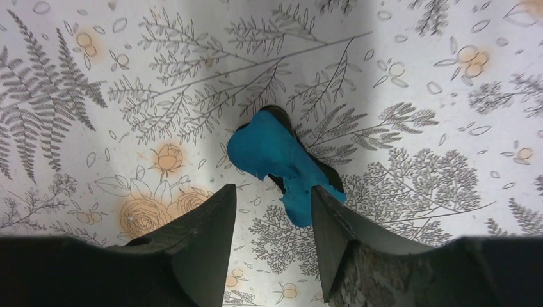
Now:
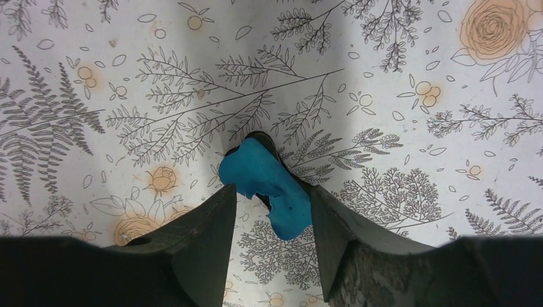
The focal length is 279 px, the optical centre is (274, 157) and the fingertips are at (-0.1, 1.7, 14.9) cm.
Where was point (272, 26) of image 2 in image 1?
out of view
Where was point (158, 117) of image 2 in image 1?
[163, 89]
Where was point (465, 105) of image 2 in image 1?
[519, 74]
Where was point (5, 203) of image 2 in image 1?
[11, 180]
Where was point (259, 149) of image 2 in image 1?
[273, 126]
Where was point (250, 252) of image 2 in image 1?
[262, 239]
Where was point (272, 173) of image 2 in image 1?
[287, 152]
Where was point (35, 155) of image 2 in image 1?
[37, 131]
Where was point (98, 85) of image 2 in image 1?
[98, 53]
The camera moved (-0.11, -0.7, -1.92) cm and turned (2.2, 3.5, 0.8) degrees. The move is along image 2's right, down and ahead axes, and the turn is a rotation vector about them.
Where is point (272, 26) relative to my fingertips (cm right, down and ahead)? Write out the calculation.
In image 1: out of view, so can't triangulate
Depth ~ 16.5 cm
Right of the camera = (x - centre x) * depth / focal length = (272 - 274) * 16.5 / 279 = -0.1 cm
Down from the camera = (y - centre y) * depth / focal length = (26 - 157) * 16.5 / 279 = -7.7 cm
Offset = (right, down, depth) - fingertips = (-0.1, -7.7, 16.5) - (-0.1, 1.7, 14.9) = (0.0, -9.4, 1.6) cm
Between the fingers? no
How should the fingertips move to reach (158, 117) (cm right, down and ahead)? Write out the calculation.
In image 1: (163, 89)
Lens distortion: small
Corrected for the turn = (163, 89) rotated by (-2.2, -3.5, -0.8) degrees = (143, 100)
Parallax in y = 100 - 117 = -17 px
Pixels from centre = 100 - 157 = -57 px
Depth = (focal length * move down - pixels from centre * move ahead) / parallax = (279 * (-0.7) - (-57) * (-1.92)) / (-17) = (-195.3 - 109.44) / (-17) = -304.74 / (-17) = 17.9 cm
Right of the camera = (x - centre x) * depth / focal length = (158 - 274) * 17.9 / 279 = -7.4 cm
Down from the camera = (y - centre y) * depth / focal length = (117 - 157) * 17.9 / 279 = -2.6 cm
Offset = (right, down, depth) - fingertips = (-7.4, -2.6, 17.9) - (-0.1, 1.7, 14.9) = (-7.3, -4.3, 3.0) cm
Between the fingers? no
